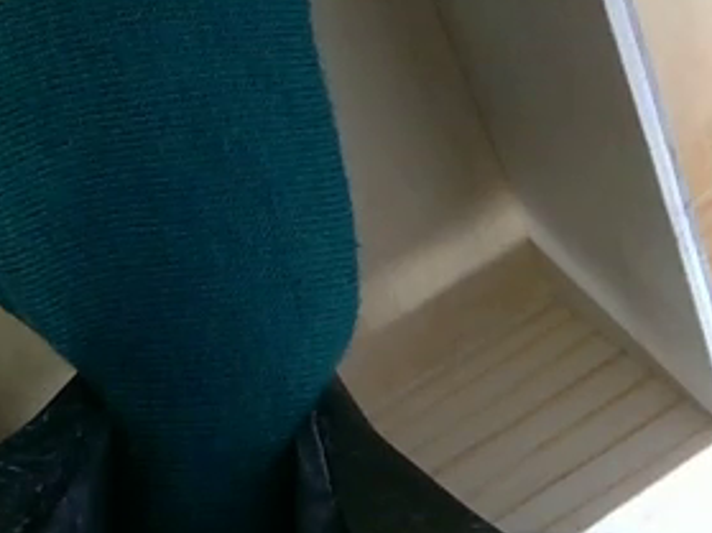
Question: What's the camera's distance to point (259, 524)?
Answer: Approx. 11.1 cm

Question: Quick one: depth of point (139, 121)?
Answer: Approx. 10.7 cm

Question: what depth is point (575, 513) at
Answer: Approx. 14.6 cm

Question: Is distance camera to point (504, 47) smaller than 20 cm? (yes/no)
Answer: Yes

